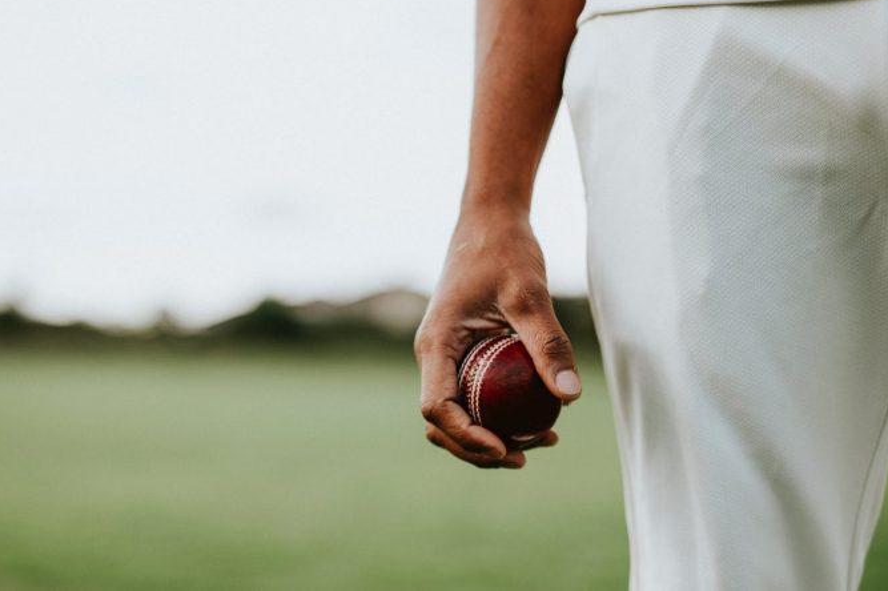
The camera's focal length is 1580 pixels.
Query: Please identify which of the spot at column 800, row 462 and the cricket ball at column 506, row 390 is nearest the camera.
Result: the spot at column 800, row 462
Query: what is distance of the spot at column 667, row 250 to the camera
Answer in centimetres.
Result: 81.8 centimetres
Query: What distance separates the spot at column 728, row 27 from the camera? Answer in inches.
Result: 31.5 inches
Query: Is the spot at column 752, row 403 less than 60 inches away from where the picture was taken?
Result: yes
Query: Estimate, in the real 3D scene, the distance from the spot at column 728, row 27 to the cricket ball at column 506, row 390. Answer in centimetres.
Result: 31.6 centimetres
